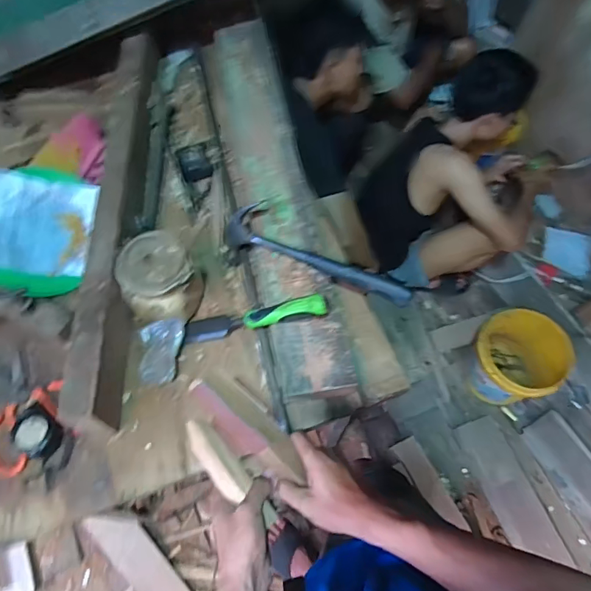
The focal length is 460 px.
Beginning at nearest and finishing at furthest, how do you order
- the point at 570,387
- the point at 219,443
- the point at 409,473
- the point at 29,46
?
the point at 219,443
the point at 29,46
the point at 409,473
the point at 570,387

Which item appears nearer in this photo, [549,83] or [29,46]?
[29,46]

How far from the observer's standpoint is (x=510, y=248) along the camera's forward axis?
1371 mm

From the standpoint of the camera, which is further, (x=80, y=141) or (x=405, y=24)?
(x=405, y=24)

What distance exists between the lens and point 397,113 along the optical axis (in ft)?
5.769

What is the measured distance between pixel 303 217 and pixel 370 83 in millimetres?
979

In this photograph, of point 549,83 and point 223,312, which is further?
point 549,83

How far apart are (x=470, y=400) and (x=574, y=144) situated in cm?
100.2

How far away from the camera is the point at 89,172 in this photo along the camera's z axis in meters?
0.818

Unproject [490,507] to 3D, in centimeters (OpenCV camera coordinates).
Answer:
(58.3, 63.6, 137.3)

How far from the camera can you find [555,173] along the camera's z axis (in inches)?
67.63

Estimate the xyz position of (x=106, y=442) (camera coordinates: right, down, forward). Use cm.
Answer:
(-27.1, 21.1, 65.9)

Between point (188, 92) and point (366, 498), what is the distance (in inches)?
34.93

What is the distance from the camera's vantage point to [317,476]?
1.595 feet

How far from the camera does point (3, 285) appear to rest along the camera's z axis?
0.705 m

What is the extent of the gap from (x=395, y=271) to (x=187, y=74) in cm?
86.0

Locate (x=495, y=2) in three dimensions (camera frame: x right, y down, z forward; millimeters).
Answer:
(814, -1197, 1872)

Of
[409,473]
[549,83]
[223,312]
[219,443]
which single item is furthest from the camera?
[549,83]

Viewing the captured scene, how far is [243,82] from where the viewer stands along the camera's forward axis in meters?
0.919

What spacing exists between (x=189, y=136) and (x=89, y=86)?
22.0 cm

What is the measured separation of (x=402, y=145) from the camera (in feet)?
4.701

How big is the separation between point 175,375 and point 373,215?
38.67 inches

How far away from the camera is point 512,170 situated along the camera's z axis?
1554mm
